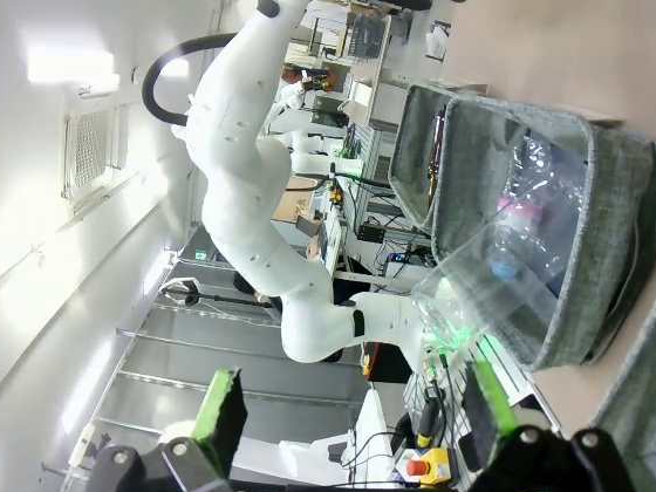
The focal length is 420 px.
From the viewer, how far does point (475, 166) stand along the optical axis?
0.54 meters

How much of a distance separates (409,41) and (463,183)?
13.149 ft

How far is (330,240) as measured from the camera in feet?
8.43

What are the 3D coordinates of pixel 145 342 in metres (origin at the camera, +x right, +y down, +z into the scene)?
(-1.774, 0.928, 3.757)

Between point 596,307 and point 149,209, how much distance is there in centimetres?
437.6

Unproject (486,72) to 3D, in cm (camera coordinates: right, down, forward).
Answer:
(27.1, -30.2, 64.8)

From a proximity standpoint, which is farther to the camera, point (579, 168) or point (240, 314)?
point (240, 314)

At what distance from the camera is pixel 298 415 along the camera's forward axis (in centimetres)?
357.2

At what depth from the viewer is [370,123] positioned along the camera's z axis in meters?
2.12

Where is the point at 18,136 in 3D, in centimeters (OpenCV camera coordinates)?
(-169.0, -59.9, 180.1)

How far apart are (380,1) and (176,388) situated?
13.610 feet

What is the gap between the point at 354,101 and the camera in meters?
2.27

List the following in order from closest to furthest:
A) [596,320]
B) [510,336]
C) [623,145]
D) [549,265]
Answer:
[623,145] < [596,320] < [510,336] < [549,265]

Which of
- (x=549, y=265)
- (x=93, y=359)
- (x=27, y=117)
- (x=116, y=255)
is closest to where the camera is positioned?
(x=549, y=265)

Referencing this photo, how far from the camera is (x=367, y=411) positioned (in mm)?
1162

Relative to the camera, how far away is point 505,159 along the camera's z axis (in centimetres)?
51.9

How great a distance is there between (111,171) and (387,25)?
2.46 meters

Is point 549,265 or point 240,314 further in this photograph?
point 240,314

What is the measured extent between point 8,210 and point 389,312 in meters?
2.13

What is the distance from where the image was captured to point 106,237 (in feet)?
10.47

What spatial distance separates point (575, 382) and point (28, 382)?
117.23 inches

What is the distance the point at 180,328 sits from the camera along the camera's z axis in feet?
13.45

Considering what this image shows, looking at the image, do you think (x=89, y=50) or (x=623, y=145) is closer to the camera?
(x=623, y=145)
